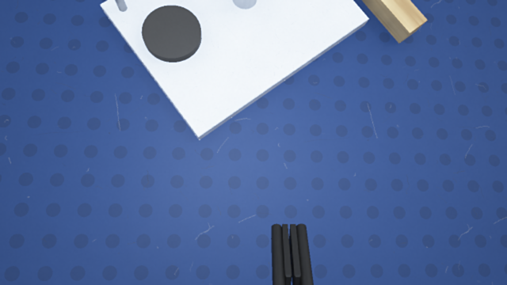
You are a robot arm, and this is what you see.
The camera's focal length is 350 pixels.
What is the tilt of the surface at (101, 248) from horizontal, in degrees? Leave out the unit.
0
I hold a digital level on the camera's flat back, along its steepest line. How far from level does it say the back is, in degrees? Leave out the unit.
14
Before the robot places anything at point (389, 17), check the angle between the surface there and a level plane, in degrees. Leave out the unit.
89
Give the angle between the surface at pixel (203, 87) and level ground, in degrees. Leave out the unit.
0
